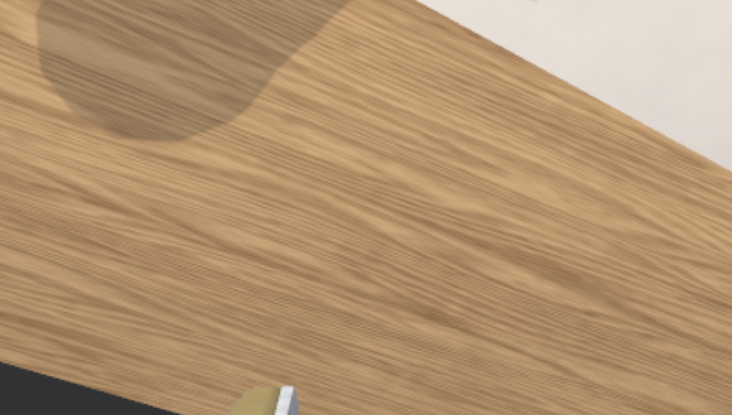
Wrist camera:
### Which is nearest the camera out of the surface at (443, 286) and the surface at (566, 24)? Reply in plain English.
Going with the surface at (566, 24).

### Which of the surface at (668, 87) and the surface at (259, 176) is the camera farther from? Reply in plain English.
Probably the surface at (259, 176).

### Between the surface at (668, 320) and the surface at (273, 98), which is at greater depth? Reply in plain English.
The surface at (668, 320) is the more distant one.

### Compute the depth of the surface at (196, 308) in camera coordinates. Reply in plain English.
I'd say 580 millimeters.

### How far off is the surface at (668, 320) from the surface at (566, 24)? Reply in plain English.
Roughly 218 millimeters in a straight line.

